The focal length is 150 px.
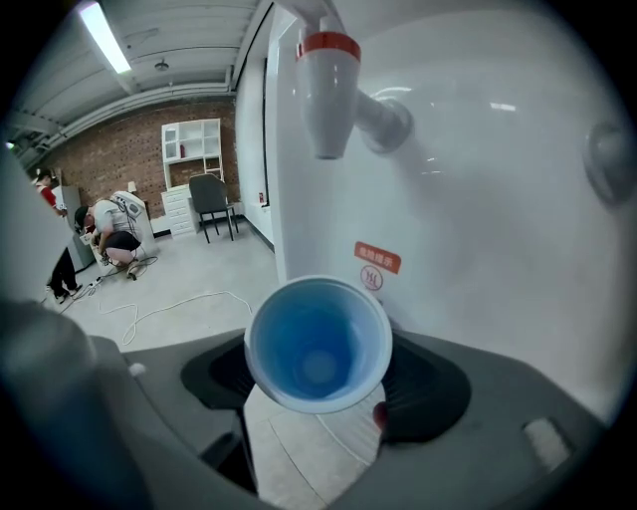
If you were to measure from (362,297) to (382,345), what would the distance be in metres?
0.026

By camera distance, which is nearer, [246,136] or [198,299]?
[198,299]

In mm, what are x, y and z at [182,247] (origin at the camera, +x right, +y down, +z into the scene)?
(-1740, -96, 1529)

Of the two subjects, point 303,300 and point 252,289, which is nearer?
point 303,300

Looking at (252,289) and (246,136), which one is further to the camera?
(246,136)

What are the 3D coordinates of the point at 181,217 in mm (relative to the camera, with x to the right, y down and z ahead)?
(-2067, -563, 1761)

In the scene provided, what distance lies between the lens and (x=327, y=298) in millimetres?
89

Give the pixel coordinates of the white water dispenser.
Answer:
[479, 198]

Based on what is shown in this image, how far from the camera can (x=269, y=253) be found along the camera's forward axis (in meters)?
1.421

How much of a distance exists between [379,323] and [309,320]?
0.045 metres

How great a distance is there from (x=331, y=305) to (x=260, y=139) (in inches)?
92.70

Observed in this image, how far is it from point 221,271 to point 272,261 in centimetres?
43.8

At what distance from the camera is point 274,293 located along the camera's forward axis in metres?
0.083

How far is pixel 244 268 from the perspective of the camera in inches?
45.87

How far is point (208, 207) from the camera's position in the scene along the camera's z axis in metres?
1.382

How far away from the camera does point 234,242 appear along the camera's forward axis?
167.4 centimetres

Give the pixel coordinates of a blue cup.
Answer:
[319, 343]

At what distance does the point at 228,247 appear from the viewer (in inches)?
60.40

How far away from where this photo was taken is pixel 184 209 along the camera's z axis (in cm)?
175.0
